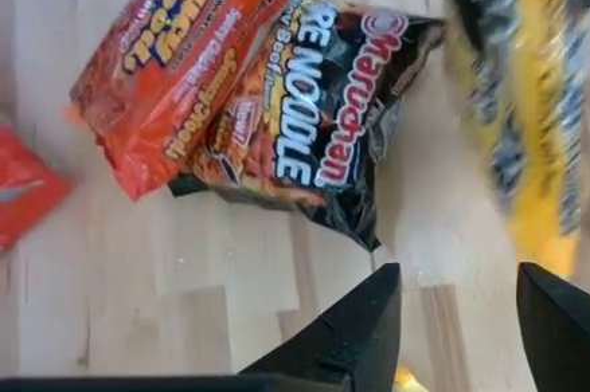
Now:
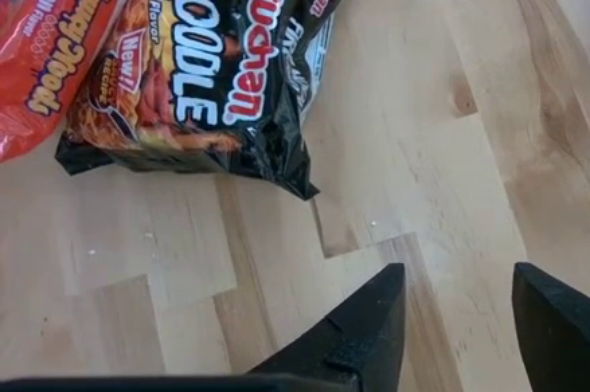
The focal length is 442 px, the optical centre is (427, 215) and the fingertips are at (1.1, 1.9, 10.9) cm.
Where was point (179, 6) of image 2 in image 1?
[289, 81]
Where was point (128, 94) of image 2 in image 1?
[238, 148]
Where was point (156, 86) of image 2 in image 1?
[262, 145]
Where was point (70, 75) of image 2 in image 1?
[198, 130]
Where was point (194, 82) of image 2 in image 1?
[294, 147]
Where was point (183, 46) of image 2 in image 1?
[288, 115]
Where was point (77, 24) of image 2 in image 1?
[210, 92]
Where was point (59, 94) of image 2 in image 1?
[188, 144]
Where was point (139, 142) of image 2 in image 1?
[239, 184]
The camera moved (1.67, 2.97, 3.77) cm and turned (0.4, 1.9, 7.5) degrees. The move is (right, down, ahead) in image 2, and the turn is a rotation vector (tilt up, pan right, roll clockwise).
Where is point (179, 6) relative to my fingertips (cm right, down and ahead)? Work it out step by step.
Match in image 1: (289, 81)
Lens distortion: small
Without the rotation = (289, 81) rotated by (-0.4, -1.9, -7.5) degrees = (257, 103)
Disparity in y = 103 − 6 = 97 px
Pixels from centre = 103 − 215 = -112 px
Depth = (focal length × move down − pixels from centre × move ahead) ÷ disparity = (442 × 2.97 − (-112) × 3.77) ÷ 97 = (1312.74 − (-422.24)) ÷ 97 = 1734.98 ÷ 97 = 17.9 cm
Right of the camera ≈ -10.2 cm
Down from the camera ≈ -8.6 cm
Offset = (right, down, depth) − fingertips = (-10.2, -8.6, 17.9) − (1.1, 1.9, 10.9) = (-11.3, -10.5, 7.0) cm
Between the fingers? no
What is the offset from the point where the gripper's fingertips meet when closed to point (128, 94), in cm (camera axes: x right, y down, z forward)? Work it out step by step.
Match in image 1: (238, 148)
Lens distortion: small
Without the rotation = (238, 148) rotated by (-0.4, -1.9, -7.5) degrees = (214, 177)
Disparity in x = 214 − 128 = 86 px
Pixels from centre = 214 − 427 = -213 px
Depth = (focal length × move right − pixels from centre × move ahead) ÷ disparity = (442 × 1.67 − (-213) × 3.77) ÷ 86 = (738.14 − (-803.01)) ÷ 86 = 1541.15 ÷ 86 = 17.9 cm
Right of the camera = (x − centre x) × depth ÷ focal length = (128 − 427) × 17.9 ÷ 442 = -12.1 cm
Down from the camera = (y − centre y) × depth ÷ focal length = (94 − 215) × 17.9 ÷ 442 = -4.9 cm
Offset = (right, down, depth) − fingertips = (-12.1, -4.9, 17.9) − (1.1, 1.9, 10.9) = (-13.2, -6.8, 7.0) cm
Between the fingers? no
